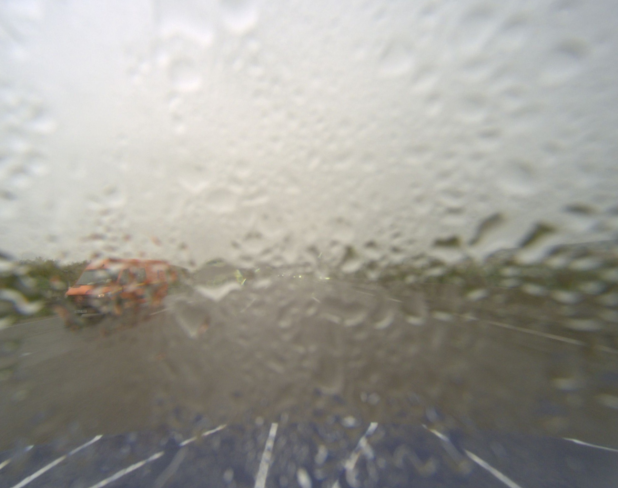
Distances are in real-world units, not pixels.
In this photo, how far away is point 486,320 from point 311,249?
9153mm

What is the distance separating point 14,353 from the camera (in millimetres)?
5938

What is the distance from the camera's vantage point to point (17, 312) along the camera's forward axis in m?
11.2

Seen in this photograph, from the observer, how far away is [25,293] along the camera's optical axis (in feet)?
51.2

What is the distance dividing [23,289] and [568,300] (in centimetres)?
2526

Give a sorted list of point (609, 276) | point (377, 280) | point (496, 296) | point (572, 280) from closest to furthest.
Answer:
point (609, 276), point (572, 280), point (496, 296), point (377, 280)

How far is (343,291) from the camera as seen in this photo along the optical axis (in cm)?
2409

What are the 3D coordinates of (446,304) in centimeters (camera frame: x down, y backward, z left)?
(251, -1249, -545)

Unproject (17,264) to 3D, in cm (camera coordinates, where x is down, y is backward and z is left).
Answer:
(130, -1756, 1973)

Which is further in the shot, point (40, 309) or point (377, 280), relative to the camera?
point (377, 280)

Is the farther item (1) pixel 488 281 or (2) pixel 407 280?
(2) pixel 407 280

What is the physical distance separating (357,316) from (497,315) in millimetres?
4190

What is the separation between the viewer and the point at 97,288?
1118 cm

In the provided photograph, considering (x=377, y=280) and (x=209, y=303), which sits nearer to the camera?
(x=209, y=303)

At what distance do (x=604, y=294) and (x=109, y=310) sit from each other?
15.2 meters

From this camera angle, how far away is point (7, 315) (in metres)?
10.7

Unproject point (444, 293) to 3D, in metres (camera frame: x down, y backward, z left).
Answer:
(2.13, -12.89, -5.52)

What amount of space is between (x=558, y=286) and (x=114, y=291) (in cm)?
1500

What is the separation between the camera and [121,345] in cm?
657

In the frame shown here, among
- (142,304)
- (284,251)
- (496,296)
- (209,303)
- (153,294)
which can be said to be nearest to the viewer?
(284,251)

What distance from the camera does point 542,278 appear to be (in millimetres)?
8926

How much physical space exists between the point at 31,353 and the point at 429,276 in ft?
50.1

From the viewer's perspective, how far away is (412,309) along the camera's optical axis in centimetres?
1246
